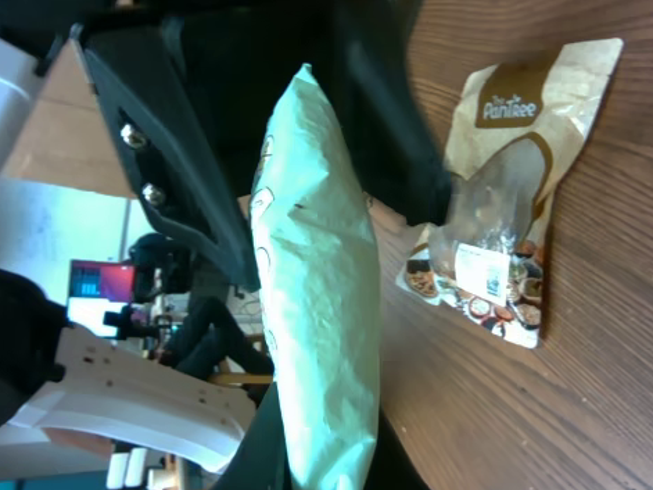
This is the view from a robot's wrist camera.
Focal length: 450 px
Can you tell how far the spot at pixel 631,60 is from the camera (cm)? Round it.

30

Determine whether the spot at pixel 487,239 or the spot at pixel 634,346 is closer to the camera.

spot at pixel 634,346

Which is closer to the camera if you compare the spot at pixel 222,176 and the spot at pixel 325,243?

spot at pixel 325,243

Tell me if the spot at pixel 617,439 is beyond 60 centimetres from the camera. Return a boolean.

False

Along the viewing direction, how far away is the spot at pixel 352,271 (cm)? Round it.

8

